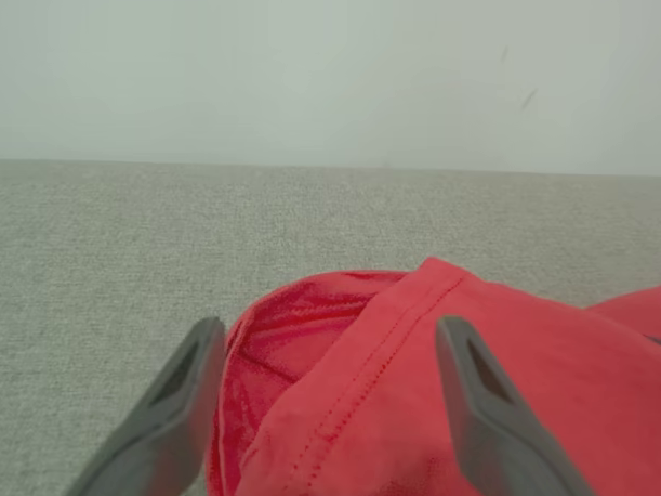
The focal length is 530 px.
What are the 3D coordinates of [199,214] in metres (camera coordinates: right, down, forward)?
(-0.063, -0.016, 0.257)

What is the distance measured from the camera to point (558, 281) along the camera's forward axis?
23.0cm

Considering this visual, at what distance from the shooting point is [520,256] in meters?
0.25

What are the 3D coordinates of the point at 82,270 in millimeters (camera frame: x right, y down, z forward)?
(-100, 9, 209)

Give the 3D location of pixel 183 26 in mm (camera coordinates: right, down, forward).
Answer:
(-119, -178, 443)

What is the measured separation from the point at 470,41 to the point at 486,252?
0.29 meters

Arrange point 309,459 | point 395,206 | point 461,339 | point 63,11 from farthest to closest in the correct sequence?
point 63,11, point 395,206, point 309,459, point 461,339

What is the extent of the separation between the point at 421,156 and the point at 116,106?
279 mm

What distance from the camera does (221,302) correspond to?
0.20 metres

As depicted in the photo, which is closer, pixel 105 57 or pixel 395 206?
pixel 395 206

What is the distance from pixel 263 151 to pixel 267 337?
345 millimetres

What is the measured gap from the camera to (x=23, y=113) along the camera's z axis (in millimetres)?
462

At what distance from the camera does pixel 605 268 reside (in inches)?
9.59

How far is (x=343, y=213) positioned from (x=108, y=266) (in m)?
0.12

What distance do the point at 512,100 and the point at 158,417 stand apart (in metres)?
0.49

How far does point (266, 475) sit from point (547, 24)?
466 millimetres

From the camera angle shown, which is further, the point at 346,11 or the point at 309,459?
the point at 346,11

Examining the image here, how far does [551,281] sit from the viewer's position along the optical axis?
0.23 meters

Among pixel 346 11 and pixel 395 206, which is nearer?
pixel 395 206

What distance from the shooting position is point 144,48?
0.45 m

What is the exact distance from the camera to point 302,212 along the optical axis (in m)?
0.27

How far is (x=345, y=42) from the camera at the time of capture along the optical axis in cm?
46.1

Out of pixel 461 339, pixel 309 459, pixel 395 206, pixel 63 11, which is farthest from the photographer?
pixel 63 11
